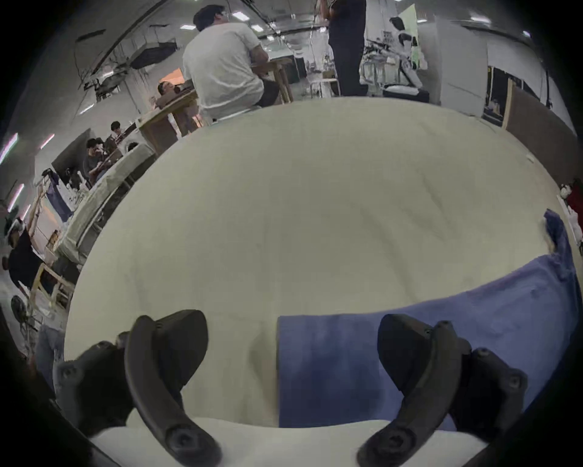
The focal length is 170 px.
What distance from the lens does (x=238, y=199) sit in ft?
0.775

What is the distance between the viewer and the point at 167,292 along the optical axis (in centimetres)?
16.4

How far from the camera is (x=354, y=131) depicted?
0.312m

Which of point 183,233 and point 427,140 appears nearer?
point 183,233

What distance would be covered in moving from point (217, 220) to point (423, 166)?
12.53 inches

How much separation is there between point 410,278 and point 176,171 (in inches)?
21.54

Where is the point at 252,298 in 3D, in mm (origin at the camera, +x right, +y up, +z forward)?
(-35, -57, 144)

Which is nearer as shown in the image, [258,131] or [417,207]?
[417,207]

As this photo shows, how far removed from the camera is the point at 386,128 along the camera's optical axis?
30.8 centimetres

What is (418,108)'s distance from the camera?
1.354ft

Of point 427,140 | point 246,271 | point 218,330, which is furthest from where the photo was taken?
point 427,140

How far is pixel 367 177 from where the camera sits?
0.696ft

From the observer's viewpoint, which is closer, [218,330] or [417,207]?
[218,330]

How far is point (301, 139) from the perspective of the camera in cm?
32.4

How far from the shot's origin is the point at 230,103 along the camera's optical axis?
0.795 meters

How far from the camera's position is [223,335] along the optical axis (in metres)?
0.126

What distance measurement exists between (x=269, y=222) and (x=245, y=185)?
99 millimetres

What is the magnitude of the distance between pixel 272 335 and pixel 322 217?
12.6cm

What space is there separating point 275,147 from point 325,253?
259mm

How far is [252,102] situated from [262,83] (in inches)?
6.31

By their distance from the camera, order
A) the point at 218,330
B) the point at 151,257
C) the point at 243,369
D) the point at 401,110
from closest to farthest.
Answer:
the point at 243,369 < the point at 218,330 < the point at 151,257 < the point at 401,110

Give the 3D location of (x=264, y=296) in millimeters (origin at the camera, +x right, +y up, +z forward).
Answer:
(-23, -54, 143)

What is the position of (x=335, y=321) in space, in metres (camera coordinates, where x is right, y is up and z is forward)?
(0.032, -0.066, 0.117)
